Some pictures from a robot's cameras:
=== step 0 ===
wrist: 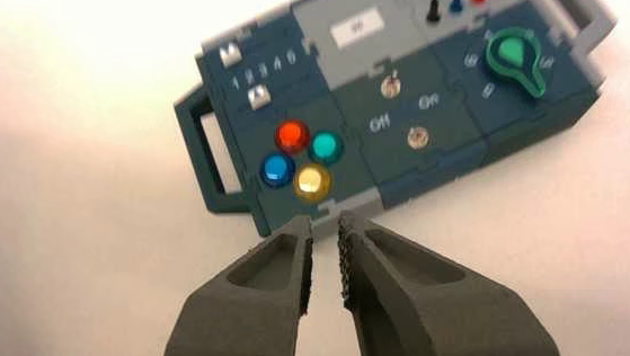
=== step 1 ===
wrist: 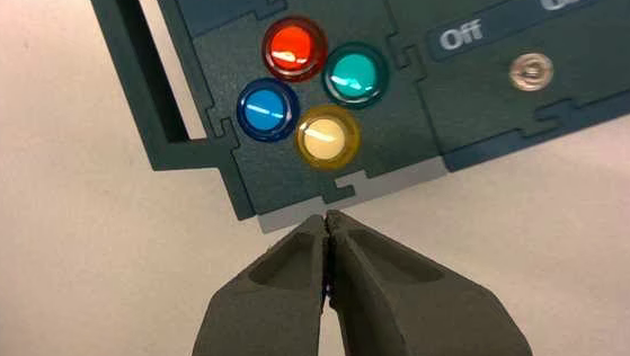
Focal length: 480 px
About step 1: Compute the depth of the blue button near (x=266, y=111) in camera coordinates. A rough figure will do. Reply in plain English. About 23 centimeters.
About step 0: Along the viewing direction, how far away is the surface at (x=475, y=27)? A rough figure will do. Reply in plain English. About 43 centimeters from the camera.
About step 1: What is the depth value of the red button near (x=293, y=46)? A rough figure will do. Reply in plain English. Roughly 23 centimeters.
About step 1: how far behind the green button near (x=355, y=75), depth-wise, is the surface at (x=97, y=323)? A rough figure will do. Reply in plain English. By about 16 centimeters.
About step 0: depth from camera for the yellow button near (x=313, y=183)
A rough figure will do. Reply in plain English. Looks like 41 centimeters.
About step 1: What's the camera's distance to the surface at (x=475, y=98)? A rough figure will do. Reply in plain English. It's roughly 22 centimeters from the lens.
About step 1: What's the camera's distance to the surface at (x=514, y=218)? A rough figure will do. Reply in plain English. Roughly 31 centimeters from the viewpoint.
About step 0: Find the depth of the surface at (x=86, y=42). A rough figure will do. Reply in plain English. 61 centimeters or so.
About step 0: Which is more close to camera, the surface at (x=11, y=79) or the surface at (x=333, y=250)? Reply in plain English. The surface at (x=333, y=250).
